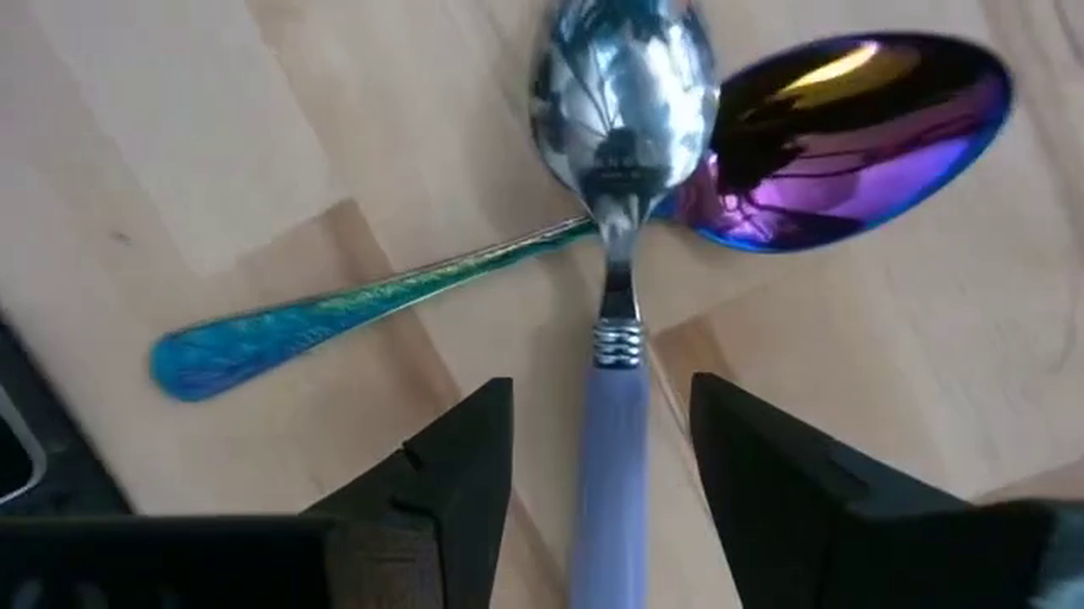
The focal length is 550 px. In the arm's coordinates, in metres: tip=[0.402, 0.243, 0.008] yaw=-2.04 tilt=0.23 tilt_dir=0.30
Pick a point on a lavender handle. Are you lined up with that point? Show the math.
Lavender handle: pixel (612, 526)
Going straight down, the gripper lands at: (605, 397)
Error right in the image ≈ 0.002 m
Error up in the image ≈ -0.029 m
Image right, in the arm's axes = (cos(yaw), sin(yaw)) = (cos(-2.04), sin(-2.04)) = (-0.452, -0.892)
Image up, in the arm's axes = (-sin(yaw), cos(yaw)) = (0.892, -0.452)
Move = error right × image right + error up × image up = 0.002 × (-0.452, -0.892) + (-0.029) × (0.892, -0.452) = (-0.027, 0.011) m
Target = tip + move = (0.402, 0.243) + (-0.027, 0.011) = (0.375, 0.254) m
Length of the move = √((-0.027)² + 0.011²) = 0.029 m
Lined up (within 0.02 m)? 0.029 ≥ 0.02, so no
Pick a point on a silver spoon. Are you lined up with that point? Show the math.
Silver spoon: pixel (622, 104)
Going straight down, the gripper lands at: (605, 397)
Error right in the image ≈ 0.002 m
Error up in the image ≈ 0.055 m
Image right, in the arm's axes = (cos(yaw), sin(yaw)) = (cos(-2.04), sin(-2.04)) = (-0.452, -0.892)
Image up, in the arm's axes = (-sin(yaw), cos(yaw)) = (0.892, -0.452)
Move = error right × image right + error up × image up = 0.002 × (-0.452, -0.892) + 0.055 × (0.892, -0.452) = (0.048, -0.027) m
Target = tip + move = (0.402, 0.243) + (0.048, -0.027) = (0.450, 0.216) m
Length of the move = √(0.048² + (-0.027)²) = 0.055 m
Lined up (within 0.02 m)? 0.055 ≥ 0.02, so no
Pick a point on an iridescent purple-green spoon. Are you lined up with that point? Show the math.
Iridescent purple-green spoon: pixel (864, 115)
Going straight down, the gripper lands at: (605, 397)
Error right in the image ≈ 0.043 m
Error up in the image ≈ 0.053 m
Image right, in the arm's axes = (cos(yaw), sin(yaw)) = (cos(-2.04), sin(-2.04)) = (-0.452, -0.892)
Image up, in the arm's axes = (-sin(yaw), cos(yaw)) = (0.892, -0.452)
Move = error right × image right + error up × image up = 0.043 × (-0.452, -0.892) + 0.053 × (0.892, -0.452) = (0.028, -0.062) m
Target = tip + move = (0.402, 0.243) + (0.028, -0.062) = (0.430, 0.181) m
Length of the move = √(0.028² + (-0.062)²) = 0.068 m
Lined up (within 0.02 m)? 0.068 ≥ 0.02, so no
